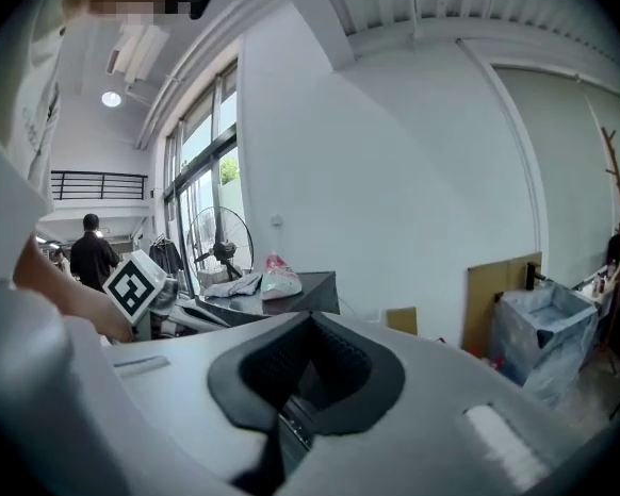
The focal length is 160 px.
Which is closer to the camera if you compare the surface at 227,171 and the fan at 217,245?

The fan at 217,245

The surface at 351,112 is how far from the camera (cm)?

Around 88.9 cm

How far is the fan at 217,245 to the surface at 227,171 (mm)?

Around 1325 mm

